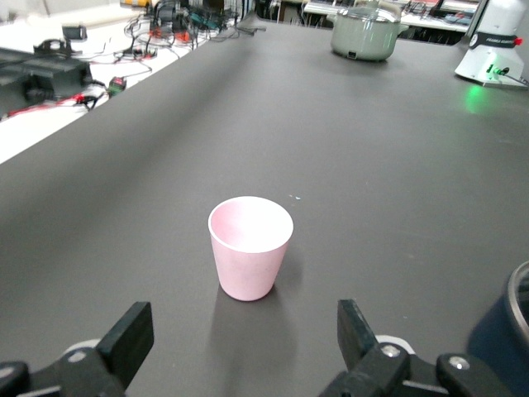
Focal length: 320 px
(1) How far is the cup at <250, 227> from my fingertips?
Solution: 16.9 centimeters
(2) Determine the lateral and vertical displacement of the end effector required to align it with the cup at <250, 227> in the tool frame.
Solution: 0.7 centimeters to the left, 2.1 centimeters up
